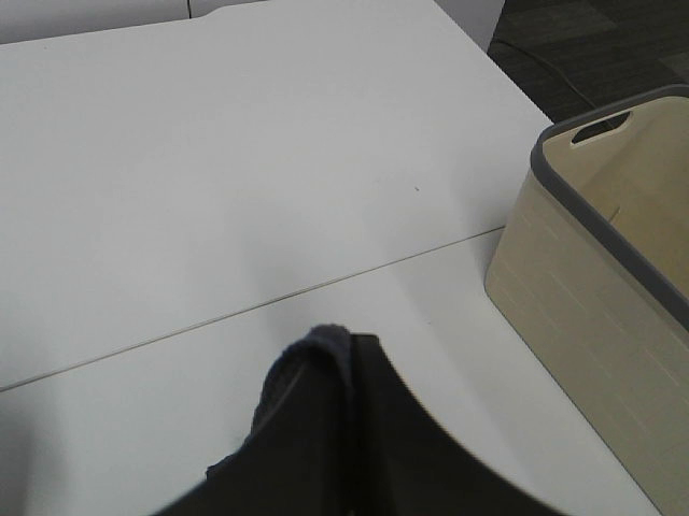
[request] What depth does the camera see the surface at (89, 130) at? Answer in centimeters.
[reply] ~73.3 centimeters
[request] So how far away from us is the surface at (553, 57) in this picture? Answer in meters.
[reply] ~2.288 meters
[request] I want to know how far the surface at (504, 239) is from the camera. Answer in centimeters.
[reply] ~55.4 centimeters
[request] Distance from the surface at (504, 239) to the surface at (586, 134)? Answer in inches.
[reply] ~5.5 inches
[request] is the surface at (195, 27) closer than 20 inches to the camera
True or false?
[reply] false
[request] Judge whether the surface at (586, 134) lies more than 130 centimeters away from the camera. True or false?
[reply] false
